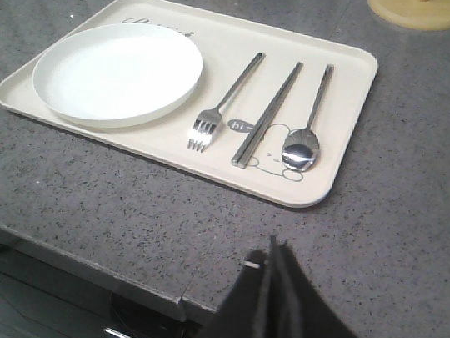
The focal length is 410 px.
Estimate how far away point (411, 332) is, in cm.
30.1
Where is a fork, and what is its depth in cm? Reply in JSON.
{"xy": [208, 120], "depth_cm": 42.1}
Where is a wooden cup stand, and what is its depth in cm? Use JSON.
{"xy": [417, 2], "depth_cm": 61.4}
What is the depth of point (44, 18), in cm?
57.3
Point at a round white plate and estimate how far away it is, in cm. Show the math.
Location: (117, 73)
Edge pixels: (32, 75), (200, 75)
Apparent span = 200 - 32 = 168 px
True span ~ 18.2 cm
Depth = focal length * true span / apparent span = 410 * 18.2 / 168 = 44.4 cm
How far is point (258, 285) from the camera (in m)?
0.091
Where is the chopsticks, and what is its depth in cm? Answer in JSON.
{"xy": [268, 115], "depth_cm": 44.9}
